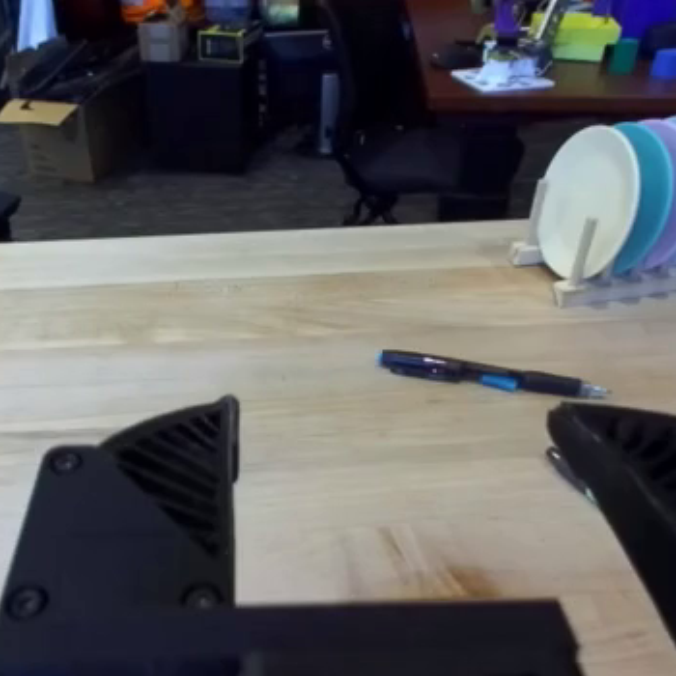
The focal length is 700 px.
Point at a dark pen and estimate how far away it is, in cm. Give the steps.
Pixel: (408, 364)
Opposite edges: (379, 359), (608, 393)
Span in the image = √((608 - 379)² + (393 - 359)²) = 232 px
Actual span ≈ 13.8 cm
Distance = focal length × actual span / span in the image = 700 × 13.8 / 232 = 41.6 cm
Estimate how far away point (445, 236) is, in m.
0.58
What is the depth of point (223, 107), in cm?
256.8
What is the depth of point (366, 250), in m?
0.57
